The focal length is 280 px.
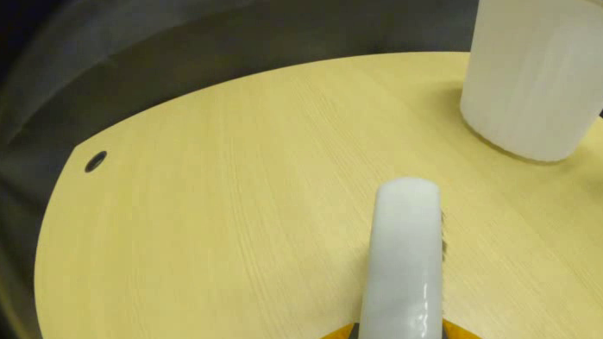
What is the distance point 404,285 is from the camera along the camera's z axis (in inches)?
4.11

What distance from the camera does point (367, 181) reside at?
0.289 meters

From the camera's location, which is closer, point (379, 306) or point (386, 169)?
point (379, 306)

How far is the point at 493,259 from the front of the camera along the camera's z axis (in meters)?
0.186

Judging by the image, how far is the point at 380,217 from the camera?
0.136 meters

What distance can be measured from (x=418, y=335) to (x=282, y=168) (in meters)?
0.263

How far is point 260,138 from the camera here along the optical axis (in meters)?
0.380

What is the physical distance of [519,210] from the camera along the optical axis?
217mm

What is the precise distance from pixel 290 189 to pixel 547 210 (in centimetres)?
29.4

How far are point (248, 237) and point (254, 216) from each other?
2.8 cm

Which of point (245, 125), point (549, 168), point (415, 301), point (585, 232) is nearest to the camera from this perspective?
point (415, 301)

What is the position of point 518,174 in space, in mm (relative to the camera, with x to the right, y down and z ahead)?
(258, 0, 255)

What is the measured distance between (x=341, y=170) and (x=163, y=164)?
0.880 ft

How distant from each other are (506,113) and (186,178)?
41.2cm

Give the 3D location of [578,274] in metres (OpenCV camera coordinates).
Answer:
(0.256, 0.112, 0.139)

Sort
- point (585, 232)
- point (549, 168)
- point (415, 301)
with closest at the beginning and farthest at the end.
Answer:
1. point (415, 301)
2. point (585, 232)
3. point (549, 168)

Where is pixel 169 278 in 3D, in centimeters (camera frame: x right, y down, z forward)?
(-14.5, 11.3, 23.7)

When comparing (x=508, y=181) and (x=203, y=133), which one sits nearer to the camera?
(x=508, y=181)

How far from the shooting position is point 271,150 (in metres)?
0.356

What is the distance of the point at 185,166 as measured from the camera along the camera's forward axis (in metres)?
0.365

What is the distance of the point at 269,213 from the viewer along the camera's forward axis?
27.9 centimetres

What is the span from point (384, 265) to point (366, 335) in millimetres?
39

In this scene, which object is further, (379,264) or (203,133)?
(203,133)
